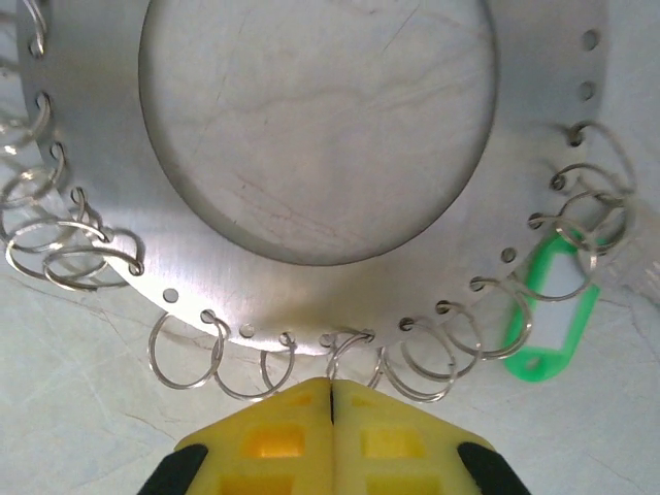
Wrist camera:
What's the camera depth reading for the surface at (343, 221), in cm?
It's about 11.1 centimetres away.
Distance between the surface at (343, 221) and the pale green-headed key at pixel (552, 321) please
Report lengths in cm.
Looks like 7.1 centimetres.
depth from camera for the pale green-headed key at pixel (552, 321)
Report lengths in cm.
That's 12.2 centimetres.
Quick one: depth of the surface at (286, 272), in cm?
11.5 centimetres, roughly.
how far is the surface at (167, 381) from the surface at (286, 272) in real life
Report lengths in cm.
5.1 centimetres
